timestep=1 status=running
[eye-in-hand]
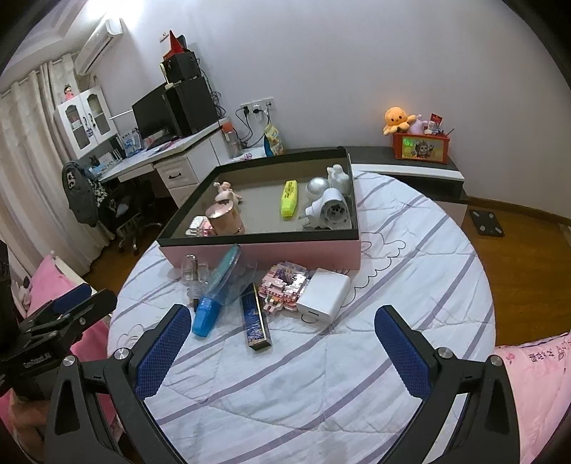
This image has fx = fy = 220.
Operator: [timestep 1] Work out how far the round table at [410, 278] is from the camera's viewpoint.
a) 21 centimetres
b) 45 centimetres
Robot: a) 21 centimetres
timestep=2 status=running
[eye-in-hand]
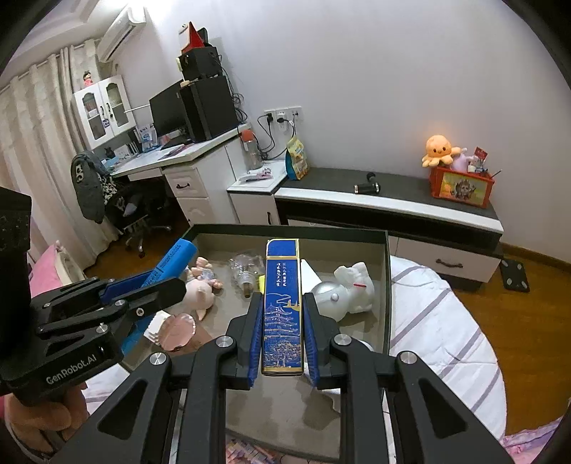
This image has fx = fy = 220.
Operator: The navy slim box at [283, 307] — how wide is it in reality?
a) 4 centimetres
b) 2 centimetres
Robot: b) 2 centimetres
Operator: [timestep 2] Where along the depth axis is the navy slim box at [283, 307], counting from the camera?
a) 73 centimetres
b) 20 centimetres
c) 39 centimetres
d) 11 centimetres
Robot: d) 11 centimetres
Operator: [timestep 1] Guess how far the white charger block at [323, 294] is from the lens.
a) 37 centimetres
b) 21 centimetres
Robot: b) 21 centimetres
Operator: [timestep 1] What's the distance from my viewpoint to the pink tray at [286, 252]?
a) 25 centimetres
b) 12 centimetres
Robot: a) 25 centimetres
